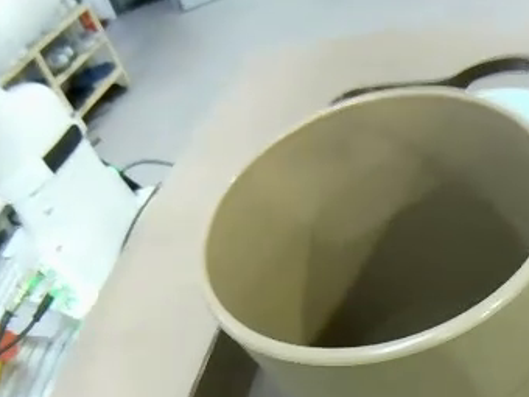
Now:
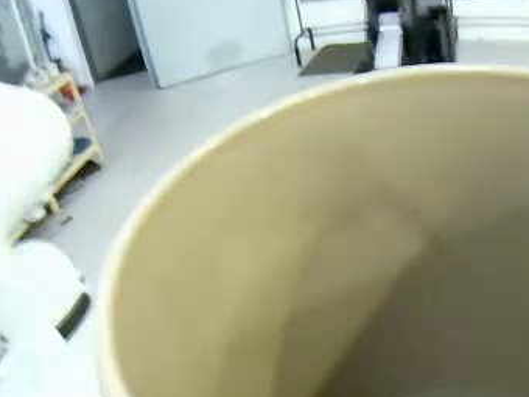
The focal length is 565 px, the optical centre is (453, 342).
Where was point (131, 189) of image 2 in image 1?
[158, 104]
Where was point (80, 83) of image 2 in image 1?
[101, 16]
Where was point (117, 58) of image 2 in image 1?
out of view
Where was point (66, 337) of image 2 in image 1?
[51, 168]
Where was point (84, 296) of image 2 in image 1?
[71, 128]
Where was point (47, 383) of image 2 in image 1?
[35, 225]
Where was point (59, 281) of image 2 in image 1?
[45, 112]
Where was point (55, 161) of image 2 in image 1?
[42, 1]
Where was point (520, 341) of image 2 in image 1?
out of view
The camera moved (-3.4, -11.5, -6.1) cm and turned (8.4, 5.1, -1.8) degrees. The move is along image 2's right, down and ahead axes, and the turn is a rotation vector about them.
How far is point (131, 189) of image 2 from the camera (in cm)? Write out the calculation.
Same point in image 1: (158, 104)
Lens distortion: too large to triangulate
Depth ≈ 244.9 cm
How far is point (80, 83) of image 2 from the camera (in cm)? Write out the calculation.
Same point in image 1: (101, 16)
Lens distortion: too large to triangulate
Depth ≈ 376.9 cm
